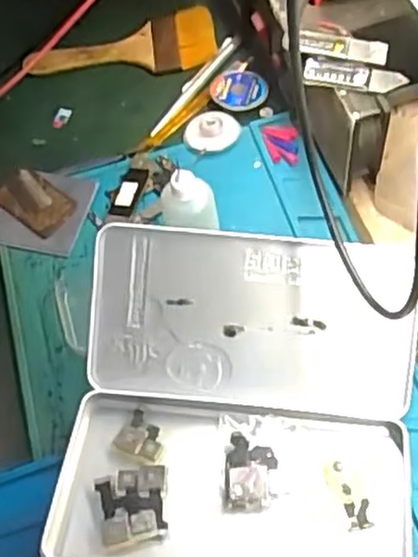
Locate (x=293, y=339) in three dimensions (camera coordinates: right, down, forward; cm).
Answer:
(5.2, 3.7, 41.9)

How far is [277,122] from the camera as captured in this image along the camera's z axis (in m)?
0.548

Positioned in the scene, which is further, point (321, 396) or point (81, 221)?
point (81, 221)

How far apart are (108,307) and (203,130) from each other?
18.7cm

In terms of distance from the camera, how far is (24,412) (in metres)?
0.470

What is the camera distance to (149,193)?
1.765 ft

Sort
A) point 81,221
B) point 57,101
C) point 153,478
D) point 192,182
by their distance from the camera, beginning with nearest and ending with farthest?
point 153,478, point 192,182, point 81,221, point 57,101

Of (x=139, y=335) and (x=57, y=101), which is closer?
(x=139, y=335)

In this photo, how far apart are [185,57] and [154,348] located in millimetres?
296

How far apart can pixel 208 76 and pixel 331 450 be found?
327 millimetres

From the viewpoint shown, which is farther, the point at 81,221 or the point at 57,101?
the point at 57,101

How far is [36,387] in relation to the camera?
0.475 m

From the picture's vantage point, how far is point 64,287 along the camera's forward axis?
19.54 inches

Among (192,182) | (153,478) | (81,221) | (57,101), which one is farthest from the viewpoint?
(57,101)

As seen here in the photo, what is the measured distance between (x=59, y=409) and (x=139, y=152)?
0.211m

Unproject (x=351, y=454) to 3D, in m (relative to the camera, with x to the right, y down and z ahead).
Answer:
(0.084, 0.103, 0.402)

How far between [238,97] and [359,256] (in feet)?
0.709

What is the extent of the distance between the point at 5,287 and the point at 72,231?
6.2 cm

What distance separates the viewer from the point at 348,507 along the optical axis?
38.6 cm

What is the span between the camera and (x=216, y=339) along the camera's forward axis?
1.395 feet

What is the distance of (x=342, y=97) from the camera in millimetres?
453

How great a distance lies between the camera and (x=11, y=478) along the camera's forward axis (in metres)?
0.430

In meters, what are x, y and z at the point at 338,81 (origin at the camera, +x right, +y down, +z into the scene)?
(0.086, -0.129, 0.454)
